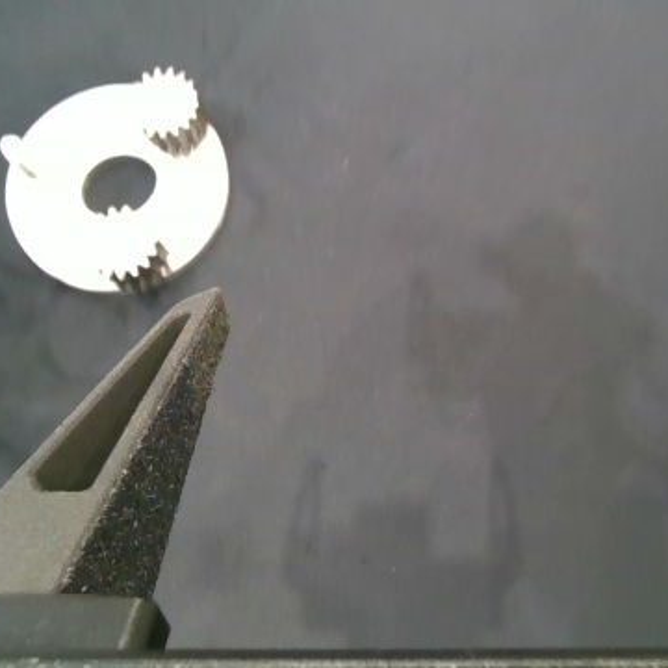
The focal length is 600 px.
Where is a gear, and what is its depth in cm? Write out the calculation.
Pixel: (175, 117)
Opposite edges: (170, 68), (177, 155)
Size in the image = √((177 − 170)² + (155 − 68)²) = 87 px
True size ≈ 5.2 cm
Depth = focal length × true size / size in the image = 600 × 5.2 / 87 = 35.9 cm
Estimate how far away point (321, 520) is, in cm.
34.4
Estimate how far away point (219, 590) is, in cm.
33.4
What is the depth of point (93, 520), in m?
0.07
